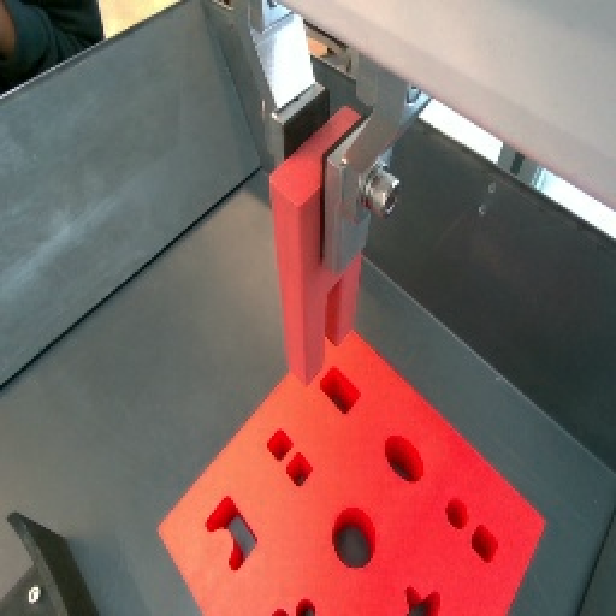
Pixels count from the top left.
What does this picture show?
A metal gripper holds a red two-pronged piece above a red board with variously shaped holes, inside a dark grey bin.
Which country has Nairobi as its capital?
Kenya
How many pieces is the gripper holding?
Just one
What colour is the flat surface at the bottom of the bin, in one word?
Grey
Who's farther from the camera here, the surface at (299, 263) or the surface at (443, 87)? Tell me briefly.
The surface at (299, 263).
